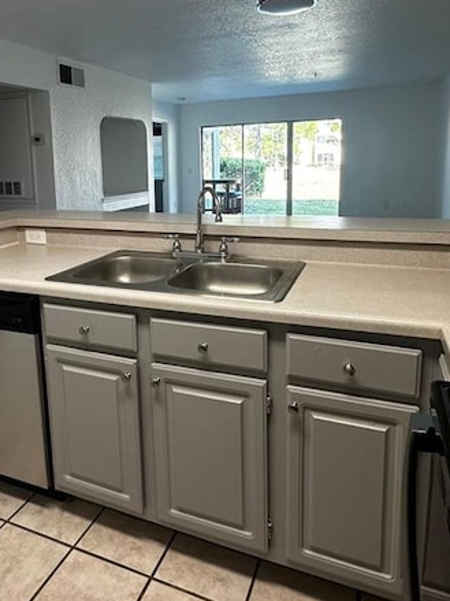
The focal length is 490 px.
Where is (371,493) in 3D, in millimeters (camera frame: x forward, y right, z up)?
(1502, 389, -514)

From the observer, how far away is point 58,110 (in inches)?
176

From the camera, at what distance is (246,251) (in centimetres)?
205

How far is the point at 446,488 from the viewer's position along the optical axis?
0.77 m

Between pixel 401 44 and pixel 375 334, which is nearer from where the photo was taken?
pixel 375 334

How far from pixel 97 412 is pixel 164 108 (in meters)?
7.40

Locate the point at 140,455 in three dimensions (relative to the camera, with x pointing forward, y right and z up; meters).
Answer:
(1.75, -0.30, -0.51)

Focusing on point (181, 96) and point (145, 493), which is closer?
point (145, 493)

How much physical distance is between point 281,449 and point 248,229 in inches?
33.9

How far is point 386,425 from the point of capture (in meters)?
1.43

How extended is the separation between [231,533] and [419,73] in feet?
20.6

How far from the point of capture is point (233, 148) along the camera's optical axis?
8.88 m

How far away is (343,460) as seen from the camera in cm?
150

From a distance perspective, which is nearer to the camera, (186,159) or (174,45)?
(174,45)

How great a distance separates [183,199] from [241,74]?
11.6 feet

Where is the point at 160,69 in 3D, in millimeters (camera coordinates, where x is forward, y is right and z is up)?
(5247, -737, 2660)

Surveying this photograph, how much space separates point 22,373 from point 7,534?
59 centimetres

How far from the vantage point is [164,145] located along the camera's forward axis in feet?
27.6

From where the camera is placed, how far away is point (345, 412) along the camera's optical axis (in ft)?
4.80

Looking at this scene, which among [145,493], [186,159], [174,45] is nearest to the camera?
[145,493]

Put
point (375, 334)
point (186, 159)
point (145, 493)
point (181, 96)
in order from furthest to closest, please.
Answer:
point (186, 159), point (181, 96), point (145, 493), point (375, 334)

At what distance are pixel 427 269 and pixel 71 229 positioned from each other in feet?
5.09

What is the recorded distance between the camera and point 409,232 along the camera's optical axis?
1856 mm
